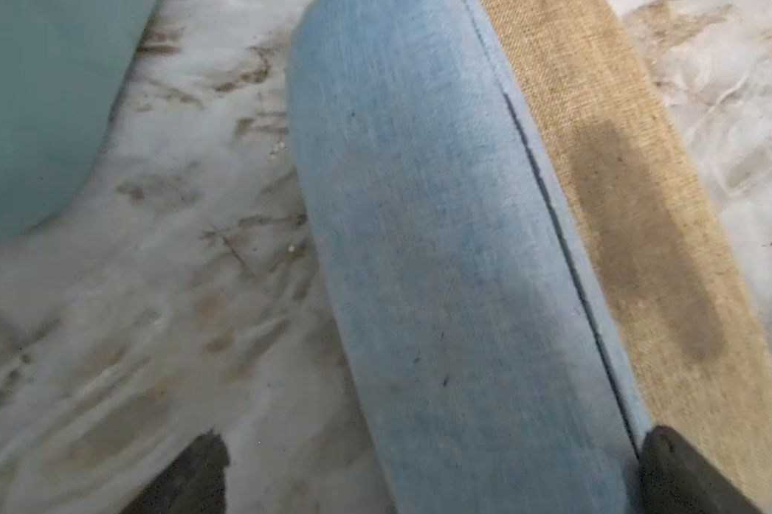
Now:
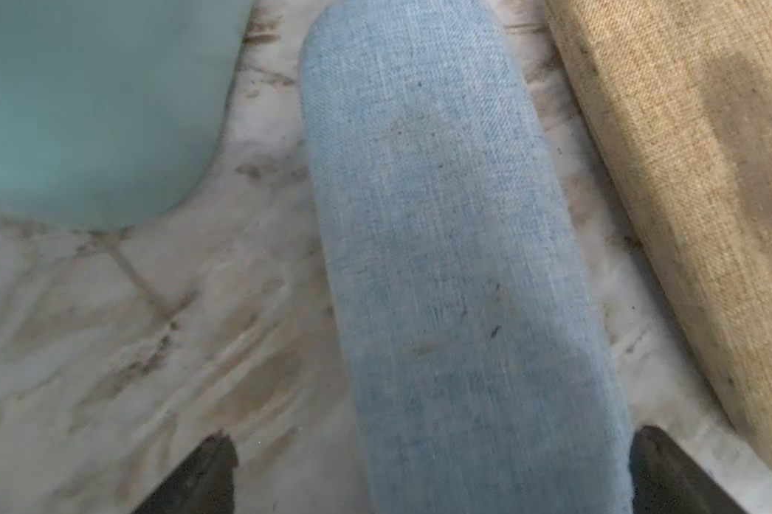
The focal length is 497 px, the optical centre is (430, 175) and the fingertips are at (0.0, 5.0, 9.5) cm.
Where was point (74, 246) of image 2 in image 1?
out of view
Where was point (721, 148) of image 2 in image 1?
[585, 217]
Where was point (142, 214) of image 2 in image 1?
[0, 232]
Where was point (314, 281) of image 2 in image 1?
[195, 315]
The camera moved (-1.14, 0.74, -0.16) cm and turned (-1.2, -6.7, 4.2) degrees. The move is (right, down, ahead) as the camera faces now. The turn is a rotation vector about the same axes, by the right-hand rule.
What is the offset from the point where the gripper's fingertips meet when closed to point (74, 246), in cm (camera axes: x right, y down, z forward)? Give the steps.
In image 1: out of view, so can't triangulate
Depth by eye: about 13.3 cm
Right of the camera = (x - centre x) * depth / focal length = (74 - 430) * 13.3 / 497 = -9.5 cm
Down from the camera = (y - centre y) * depth / focal length = (246 - 175) * 13.3 / 497 = 1.9 cm
Offset = (right, down, depth) - fingertips = (-9.5, 1.9, 13.3) - (0.0, 5.0, 9.5) = (-9.5, -3.1, 3.8) cm
Would closing now pinch that exact spot? no
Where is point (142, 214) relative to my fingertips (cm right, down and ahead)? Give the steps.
In image 1: (0, 232)
Lens distortion: small
Without the rotation = (0, 232) rotated by (1.2, 6.7, -4.2) degrees = (98, 244)
Shift in x = 98 - 142 = -44 px
Pixels from centre = 98 - 430 = -332 px
Depth = (focal length * move right - pixels from centre * move ahead) / shift = (497 * (-1.14) - (-332) * (-0.16)) / (-44) = (-566.58 - 53.12) / (-44) = -619.7 / (-44) = 14.1 cm
Right of the camera = (x - centre x) * depth / focal length = (142 - 430) * 14.1 / 497 = -8.2 cm
Down from the camera = (y - centre y) * depth / focal length = (214 - 175) * 14.1 / 497 = 1.1 cm
Offset = (right, down, depth) - fingertips = (-8.2, 1.1, 14.1) - (0.0, 5.0, 9.5) = (-8.2, -3.9, 4.6) cm
Would closing now pinch that exact spot? no
